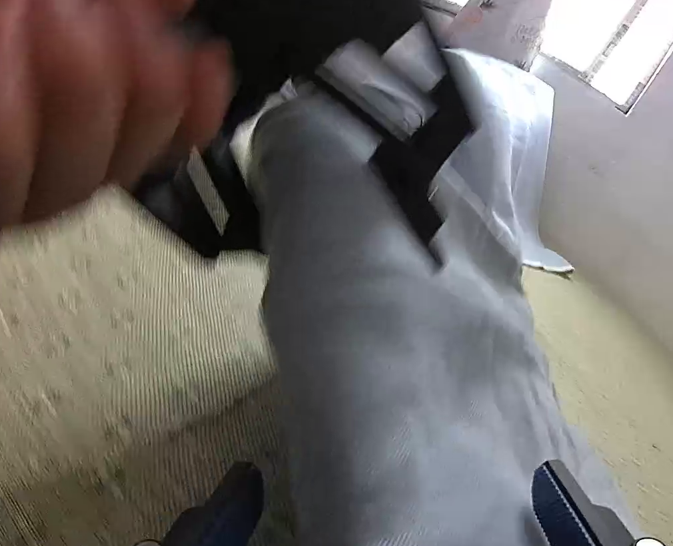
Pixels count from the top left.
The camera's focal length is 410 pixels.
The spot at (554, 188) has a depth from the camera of 50.6 in.
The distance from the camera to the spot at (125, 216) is 12.0 in.
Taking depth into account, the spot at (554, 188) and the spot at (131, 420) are 57.2 in apart.
